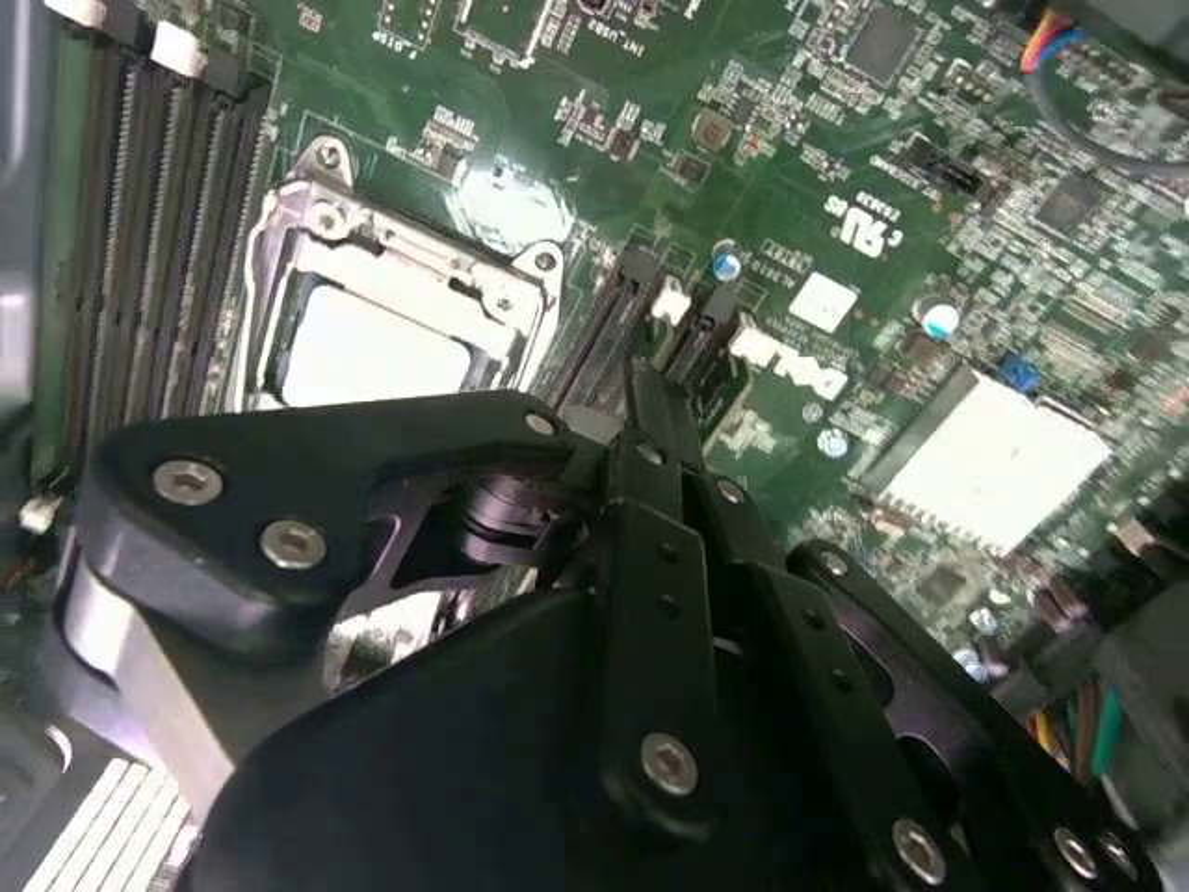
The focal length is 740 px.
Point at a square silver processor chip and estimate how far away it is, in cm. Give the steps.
Position in the image: (989, 459)
Opposite edges: (935, 523), (1039, 405)
Apparent span = √((1039 - 935)² + (523 - 405)²) = 157 px
Physical span ≈ 4.2 cm
Depth = focal length · physical span / apparent span = 740 · 4.2 / 157 = 19.8 cm
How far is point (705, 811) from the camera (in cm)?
6.3
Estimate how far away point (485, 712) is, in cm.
7.0
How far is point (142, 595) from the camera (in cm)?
6.9
